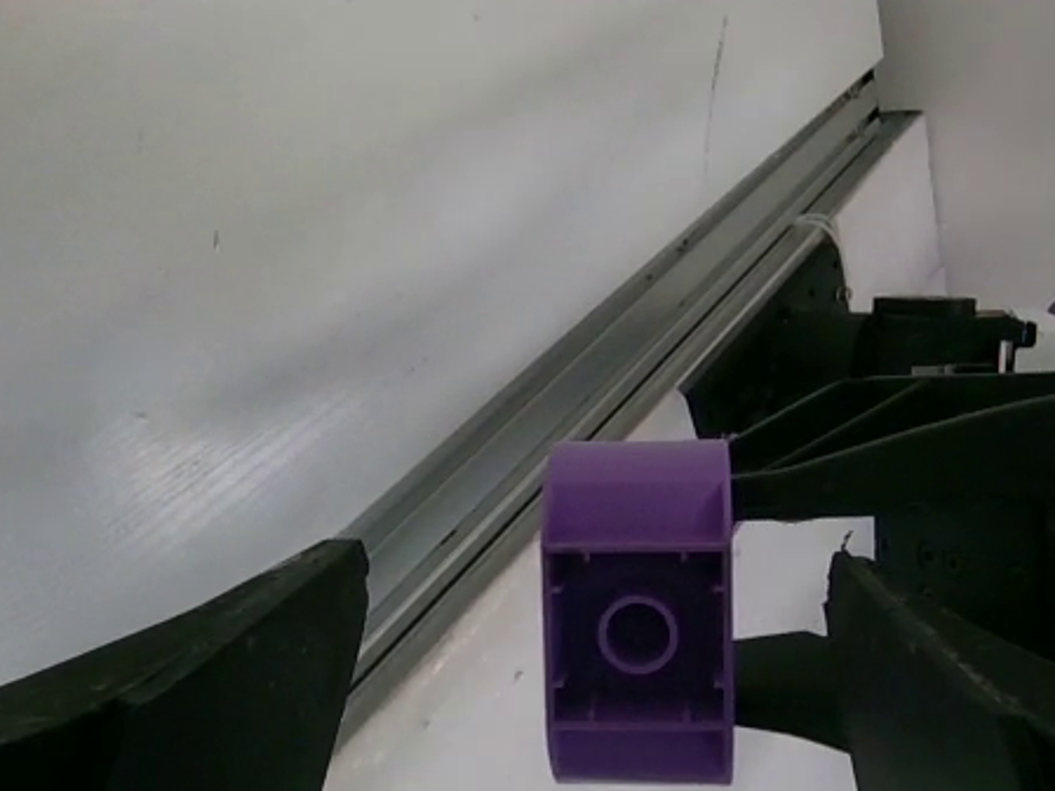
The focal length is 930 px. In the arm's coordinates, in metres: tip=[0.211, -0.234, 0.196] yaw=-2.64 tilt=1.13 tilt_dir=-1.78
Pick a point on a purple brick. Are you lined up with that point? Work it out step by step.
Purple brick: at (635, 512)
Where the gripper would land if it went straight down: (74, 470)
Offset right in the image ≈ 0.011 m
Offset up in the image ≈ 0.008 m (as if seen from straight overhead; perspective puts the point's pixel below the landing spot)
Image right, in the arm's axes = (cos(yaw), sin(yaw)) = (cos(-2.64), sin(-2.64)) = (-0.877, -0.481)
Image up, in the arm's axes = (-sin(yaw), cos(yaw)) = (0.481, -0.877)
Move = offset right · image right + offset up · image up = 0.011 · (-0.877, -0.481) + 0.008 · (0.481, -0.877) = (-0.006, -0.012) m
New position = tip + move = (0.211, -0.234) + (-0.006, -0.012) = (0.205, -0.246) m
Length of the move = √((-0.006)² + (-0.012)²) = 0.013 m
Lined up (within 0.02 m)? 0.013 < 0.02, so yes
